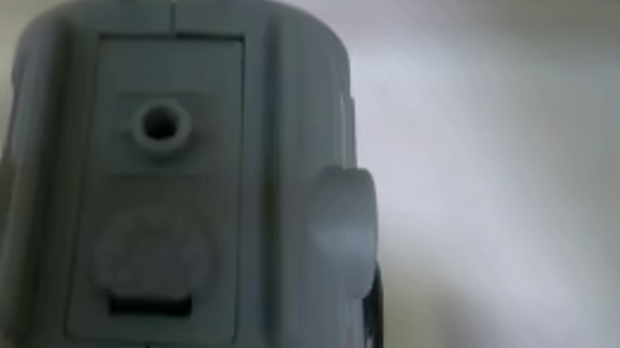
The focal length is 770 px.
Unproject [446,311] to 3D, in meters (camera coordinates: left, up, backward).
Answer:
(-0.024, -0.025, -0.148)

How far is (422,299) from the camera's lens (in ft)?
0.486

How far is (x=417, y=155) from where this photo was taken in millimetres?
161

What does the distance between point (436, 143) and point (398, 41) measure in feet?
0.082

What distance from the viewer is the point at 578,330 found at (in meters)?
0.149

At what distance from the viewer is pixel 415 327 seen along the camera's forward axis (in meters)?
0.145

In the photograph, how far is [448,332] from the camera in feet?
0.479

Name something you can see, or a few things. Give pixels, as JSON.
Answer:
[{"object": "grey robot toy", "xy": [162, 285]}]

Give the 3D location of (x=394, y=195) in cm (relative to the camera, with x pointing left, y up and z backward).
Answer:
(-1.5, -0.4, -15.6)

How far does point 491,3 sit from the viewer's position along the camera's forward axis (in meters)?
0.179

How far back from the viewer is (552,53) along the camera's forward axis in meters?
0.175

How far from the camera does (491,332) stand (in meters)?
0.147
